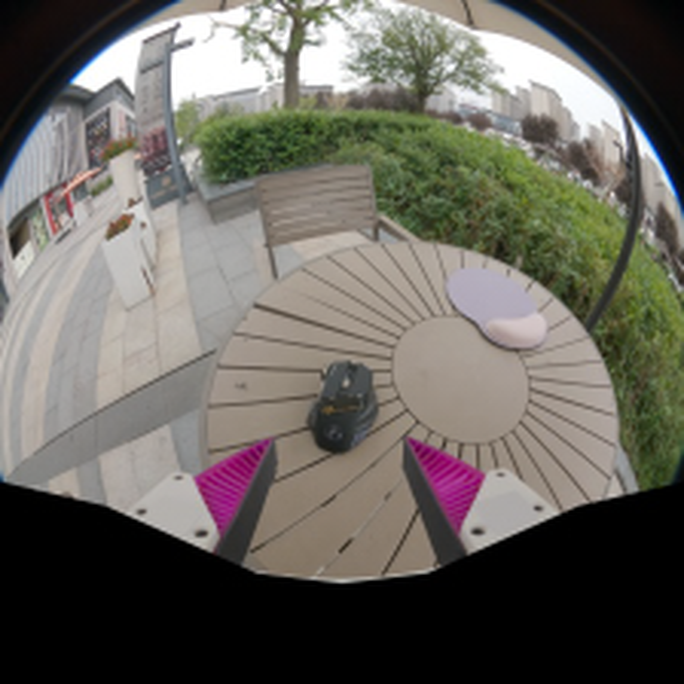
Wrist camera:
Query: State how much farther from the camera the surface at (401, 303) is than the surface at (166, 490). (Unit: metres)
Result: 0.414
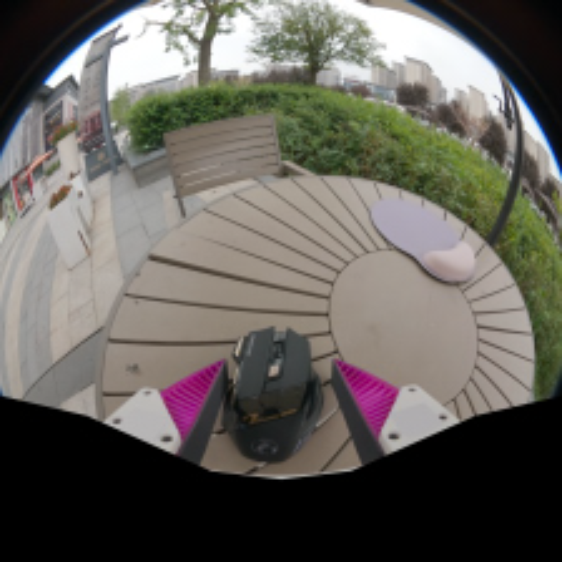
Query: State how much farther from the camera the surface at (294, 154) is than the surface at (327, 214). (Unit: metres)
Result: 1.652
